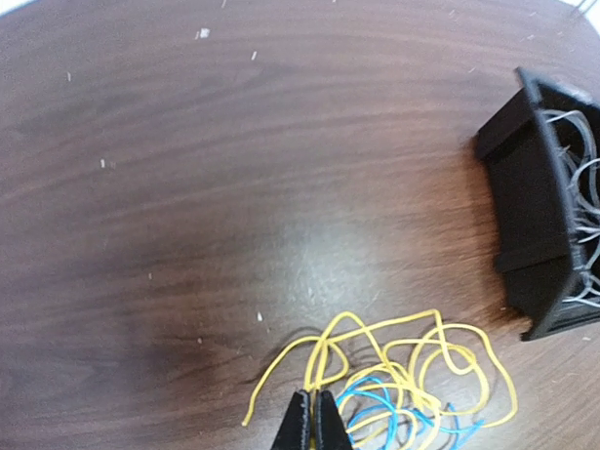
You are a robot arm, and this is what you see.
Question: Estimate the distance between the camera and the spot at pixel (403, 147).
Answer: 23.1 centimeters

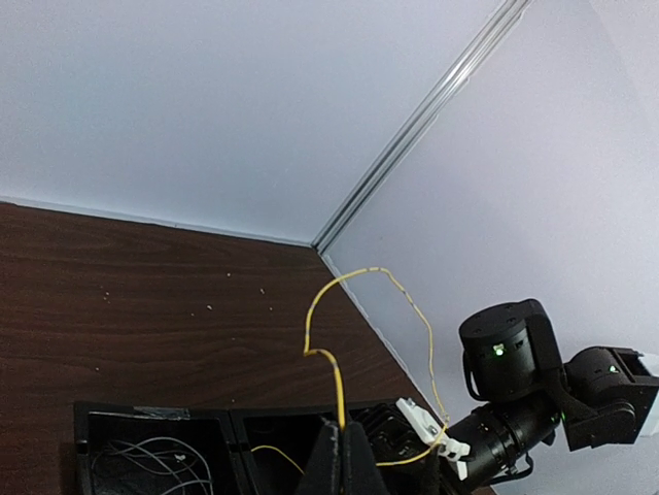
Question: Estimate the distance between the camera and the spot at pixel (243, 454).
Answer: 22.4 centimeters

